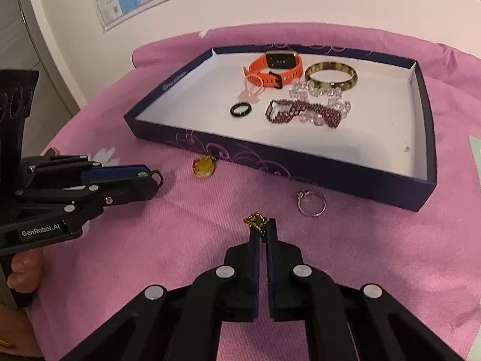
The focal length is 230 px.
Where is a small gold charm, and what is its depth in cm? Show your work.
Pixel: (204, 165)
Endpoints: (204, 155), (204, 178)
Apparent span = 178 - 155 = 23 px
Actual span ≈ 1.9 cm
Distance = focal length × actual span / apparent span = 230 × 1.9 / 23 = 19.0 cm
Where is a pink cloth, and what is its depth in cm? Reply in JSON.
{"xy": [426, 257], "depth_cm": 10.3}
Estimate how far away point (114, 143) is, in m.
0.251
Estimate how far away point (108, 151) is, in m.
0.242
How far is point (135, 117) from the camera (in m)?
0.236
